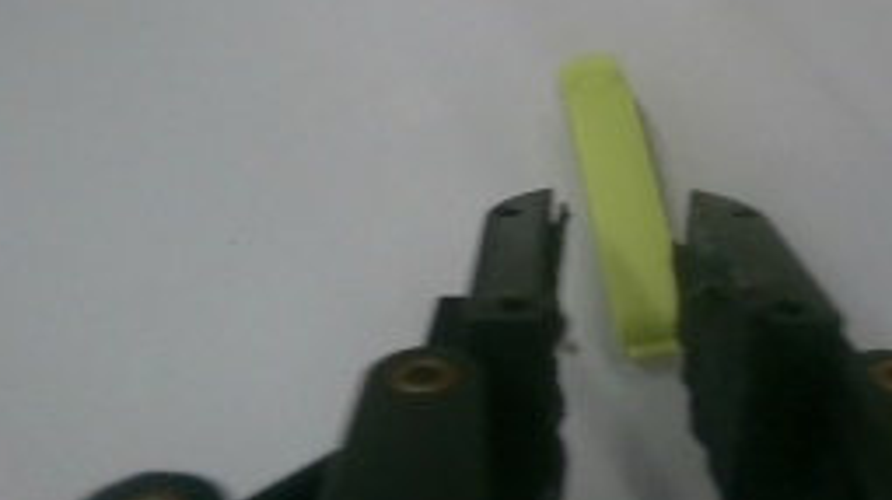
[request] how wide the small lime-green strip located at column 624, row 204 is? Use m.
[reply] Around 0.012 metres, I'd say.
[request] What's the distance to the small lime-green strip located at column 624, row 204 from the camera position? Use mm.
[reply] Estimated at 142 millimetres.
